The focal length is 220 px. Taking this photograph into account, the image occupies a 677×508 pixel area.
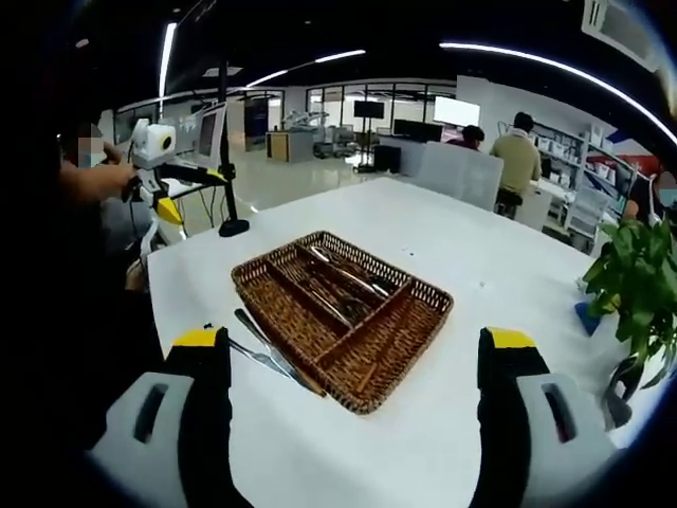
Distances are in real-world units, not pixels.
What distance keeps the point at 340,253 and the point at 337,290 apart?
0.12 m

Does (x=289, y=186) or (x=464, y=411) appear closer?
(x=464, y=411)

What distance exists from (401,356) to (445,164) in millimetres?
1037

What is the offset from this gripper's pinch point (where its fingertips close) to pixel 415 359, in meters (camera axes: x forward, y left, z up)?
(0.129, -0.075, -0.108)

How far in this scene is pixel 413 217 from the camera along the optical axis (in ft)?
2.56

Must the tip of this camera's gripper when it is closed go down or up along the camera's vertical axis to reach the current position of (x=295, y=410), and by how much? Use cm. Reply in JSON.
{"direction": "down", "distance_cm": 17.7}

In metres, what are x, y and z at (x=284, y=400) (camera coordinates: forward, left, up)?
(0.236, 0.090, -0.225)

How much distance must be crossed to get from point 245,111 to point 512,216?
22.187ft

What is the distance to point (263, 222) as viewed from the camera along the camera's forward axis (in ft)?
2.23

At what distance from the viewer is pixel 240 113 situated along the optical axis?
5219mm

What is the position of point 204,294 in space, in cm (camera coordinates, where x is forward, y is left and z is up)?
(39.0, 30.8, -12.4)

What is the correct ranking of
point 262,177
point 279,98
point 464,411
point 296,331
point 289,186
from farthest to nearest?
point 279,98
point 262,177
point 289,186
point 296,331
point 464,411

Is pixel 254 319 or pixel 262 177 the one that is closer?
pixel 254 319

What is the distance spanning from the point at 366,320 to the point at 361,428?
0.17m

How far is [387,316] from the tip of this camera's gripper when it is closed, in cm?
27.2

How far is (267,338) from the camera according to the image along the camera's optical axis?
1.065ft

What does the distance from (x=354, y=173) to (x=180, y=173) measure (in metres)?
4.34

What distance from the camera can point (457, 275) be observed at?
19.55 inches

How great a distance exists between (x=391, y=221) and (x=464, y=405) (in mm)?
594

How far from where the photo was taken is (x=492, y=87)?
12.452ft

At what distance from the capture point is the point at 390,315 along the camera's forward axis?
1.251ft

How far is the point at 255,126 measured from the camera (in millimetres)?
5620

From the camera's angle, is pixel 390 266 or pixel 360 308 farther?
pixel 390 266

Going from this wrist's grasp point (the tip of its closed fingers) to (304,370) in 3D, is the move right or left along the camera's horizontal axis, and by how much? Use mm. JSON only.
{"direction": "left", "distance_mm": 78}

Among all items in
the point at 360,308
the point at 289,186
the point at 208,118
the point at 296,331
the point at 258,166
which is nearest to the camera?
the point at 296,331

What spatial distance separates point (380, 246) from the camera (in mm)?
600

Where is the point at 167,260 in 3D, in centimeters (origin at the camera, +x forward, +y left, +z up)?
(46.6, 50.5, -6.9)
